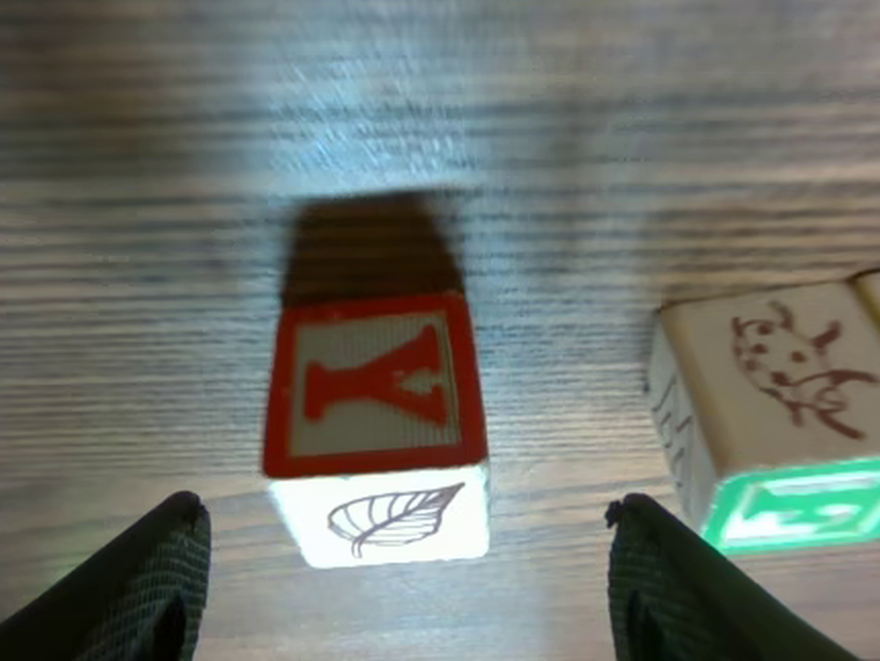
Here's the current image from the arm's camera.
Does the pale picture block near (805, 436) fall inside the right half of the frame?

yes

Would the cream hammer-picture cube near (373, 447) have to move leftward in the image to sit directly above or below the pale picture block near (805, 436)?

no

